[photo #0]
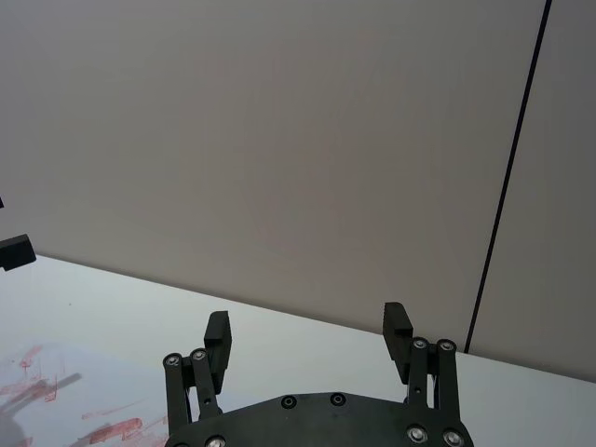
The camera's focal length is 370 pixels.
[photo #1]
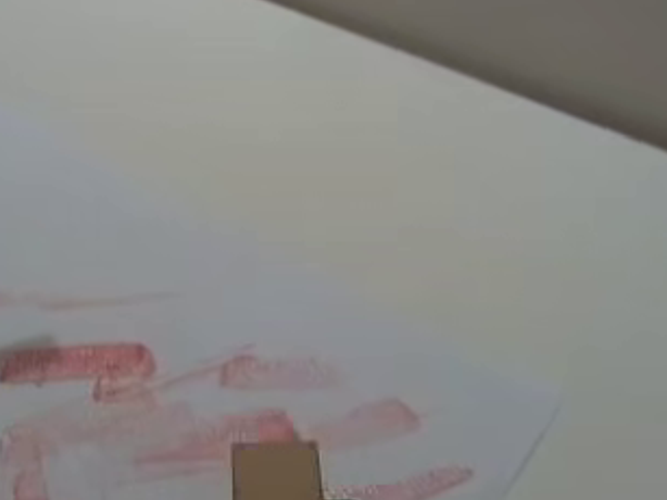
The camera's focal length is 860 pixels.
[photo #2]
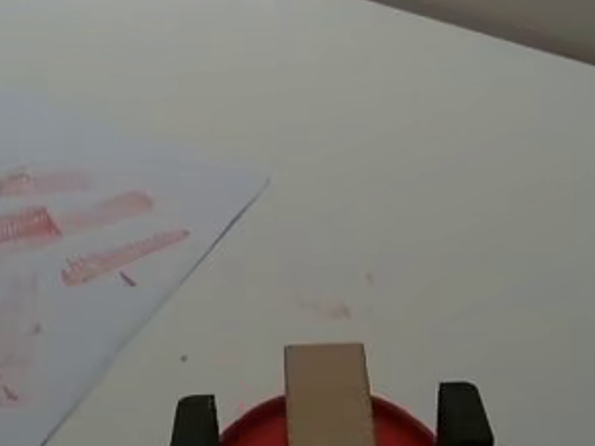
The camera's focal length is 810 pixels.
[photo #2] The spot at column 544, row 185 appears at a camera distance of 29 cm.
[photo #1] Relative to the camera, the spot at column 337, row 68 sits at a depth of 37 cm.
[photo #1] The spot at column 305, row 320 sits 25 cm from the camera.
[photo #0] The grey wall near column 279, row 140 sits 41 cm from the camera.
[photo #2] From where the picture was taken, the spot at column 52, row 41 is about 35 cm away.
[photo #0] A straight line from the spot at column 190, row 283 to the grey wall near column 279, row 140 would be 26 cm long.
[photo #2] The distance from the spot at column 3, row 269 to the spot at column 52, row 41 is 14 cm.
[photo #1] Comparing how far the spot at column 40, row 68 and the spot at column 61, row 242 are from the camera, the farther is the spot at column 40, row 68.
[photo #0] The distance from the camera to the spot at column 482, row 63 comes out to 32 cm.
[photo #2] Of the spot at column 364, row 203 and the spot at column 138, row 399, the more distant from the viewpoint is the spot at column 364, row 203.
